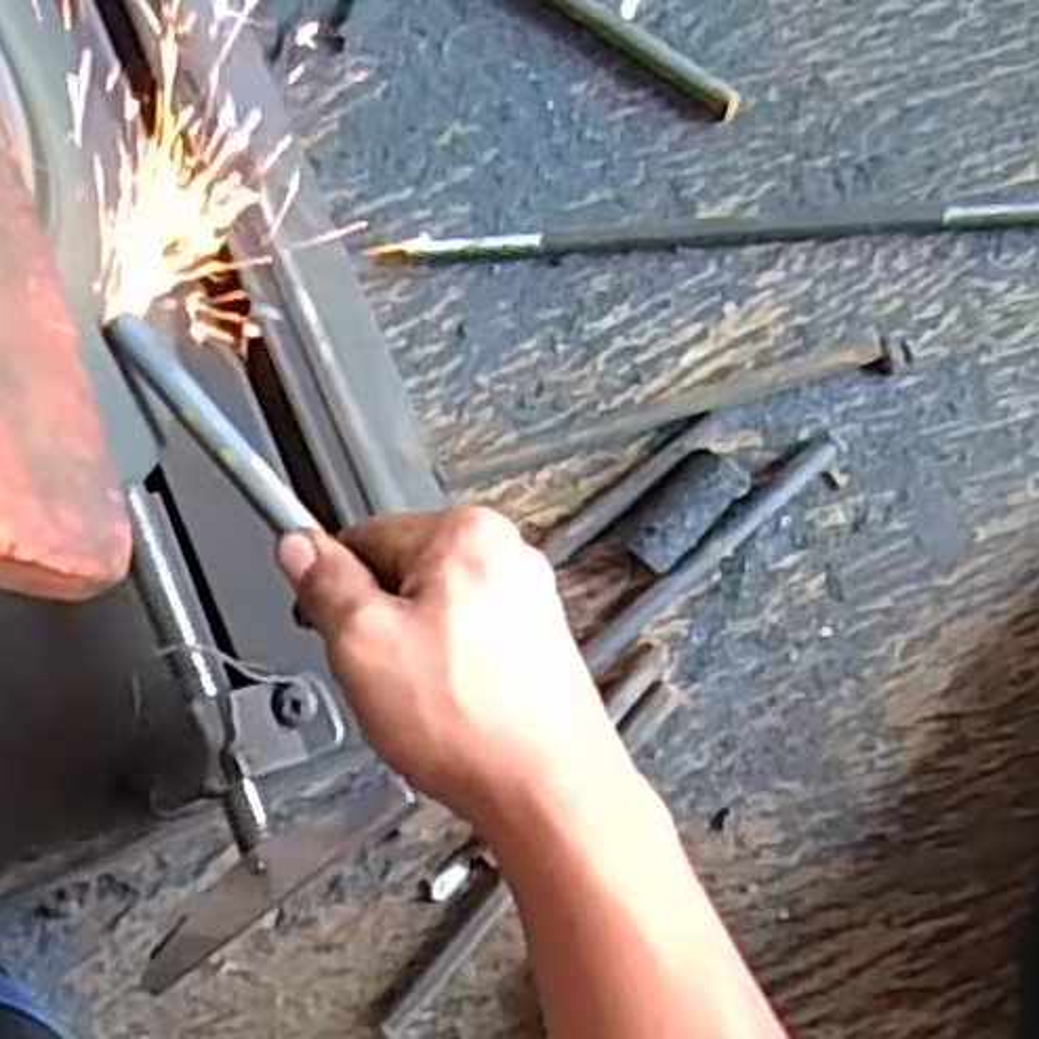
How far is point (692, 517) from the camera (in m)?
0.57
